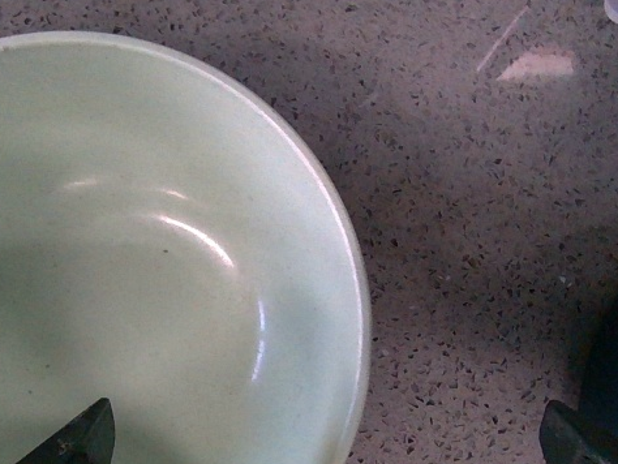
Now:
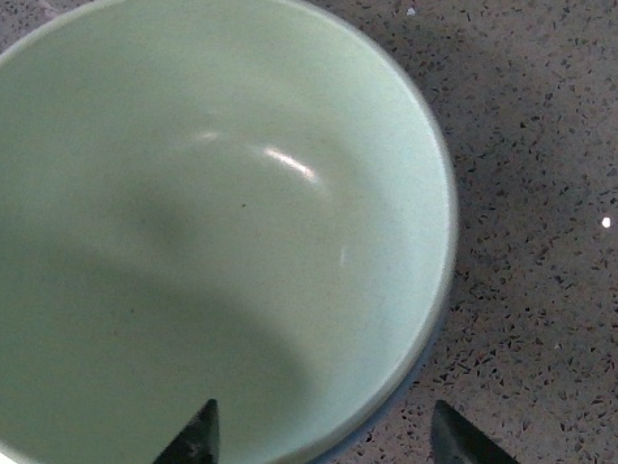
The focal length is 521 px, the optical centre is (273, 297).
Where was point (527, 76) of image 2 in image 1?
out of view
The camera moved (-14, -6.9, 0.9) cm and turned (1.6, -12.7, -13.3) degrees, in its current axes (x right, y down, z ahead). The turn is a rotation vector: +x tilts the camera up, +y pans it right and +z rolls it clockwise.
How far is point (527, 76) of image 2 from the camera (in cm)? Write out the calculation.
Same point in image 1: out of view, so can't triangulate
Estimated depth ≈ 18.7 cm
